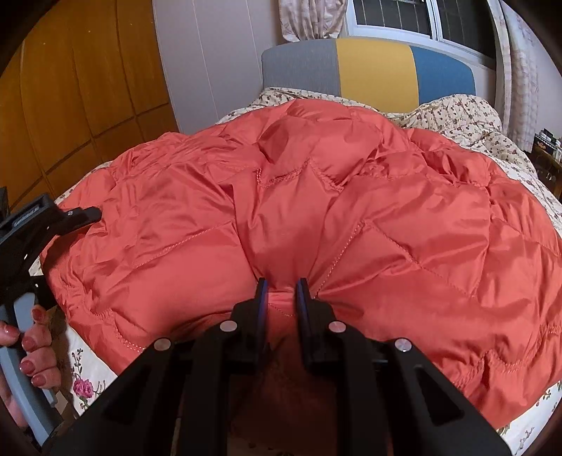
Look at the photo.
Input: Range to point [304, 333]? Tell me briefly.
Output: Roughly 7.7 cm from the viewpoint.
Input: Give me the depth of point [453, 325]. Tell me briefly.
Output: 8.0 cm or so.
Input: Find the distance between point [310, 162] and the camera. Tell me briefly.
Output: Roughly 14.7 cm from the viewpoint.
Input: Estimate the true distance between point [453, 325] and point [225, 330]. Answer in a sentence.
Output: It comes to 11.3 cm.
